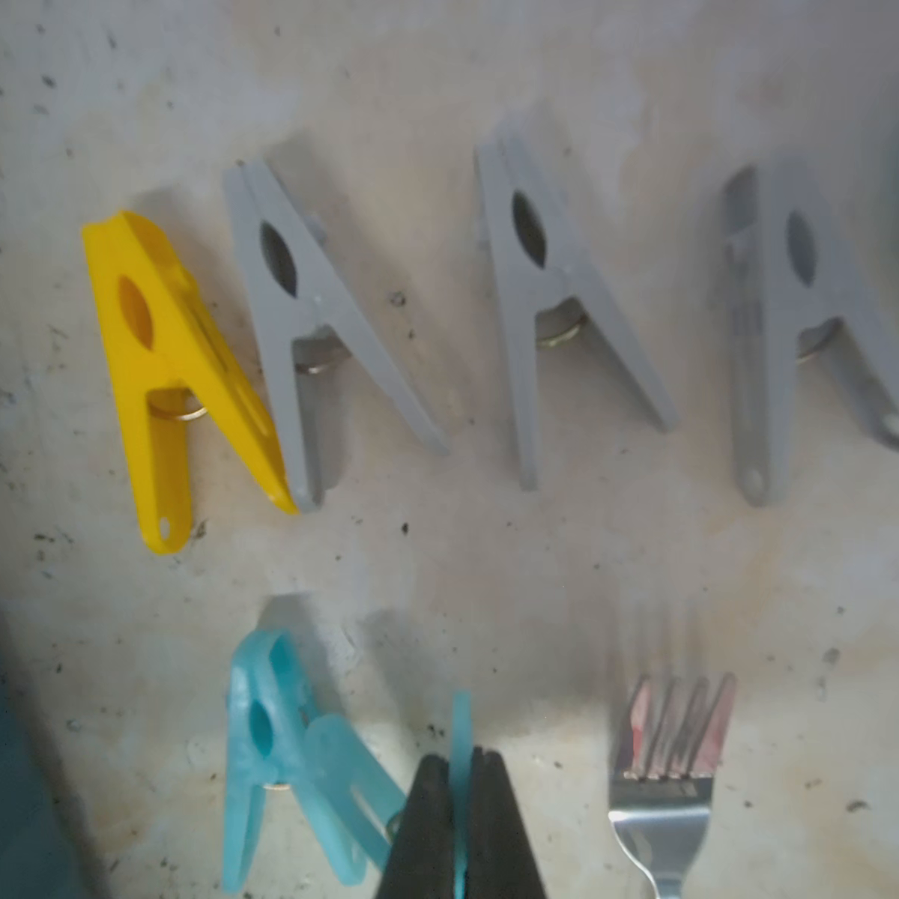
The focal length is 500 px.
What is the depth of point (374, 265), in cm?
9.3
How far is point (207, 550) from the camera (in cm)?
10.4
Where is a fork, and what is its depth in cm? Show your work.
Pixel: (673, 732)
Edges: (610, 769), (712, 790)
Size in the image = √((712 - 610)² + (790 - 769)²) = 104 px
Real size ≈ 2.3 cm
Distance = focal length · real size / size in the image = 500 · 2.3 / 104 = 11.1 cm
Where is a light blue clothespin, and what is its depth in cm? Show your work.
Pixel: (299, 751)
Edges: (228, 759), (378, 764)
Size in the image = √((378 - 228)² + (764 - 759)²) = 150 px
Real size ≈ 3.0 cm
Distance = focal length · real size / size in the image = 500 · 3.0 / 150 = 10.0 cm
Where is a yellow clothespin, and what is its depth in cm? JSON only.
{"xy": [168, 353], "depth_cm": 8.6}
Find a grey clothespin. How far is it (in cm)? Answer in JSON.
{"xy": [303, 307], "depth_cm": 8.7}
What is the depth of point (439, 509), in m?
0.10
